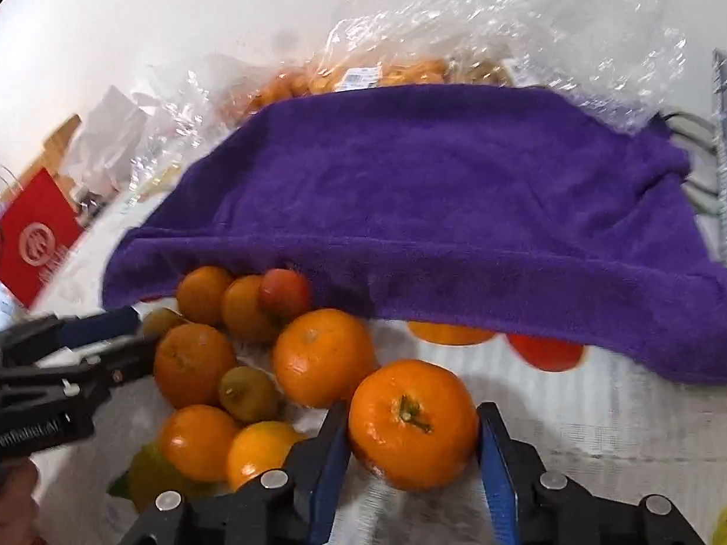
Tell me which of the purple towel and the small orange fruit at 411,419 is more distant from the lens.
The purple towel.
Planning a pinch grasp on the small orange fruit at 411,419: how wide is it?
0.040 m.
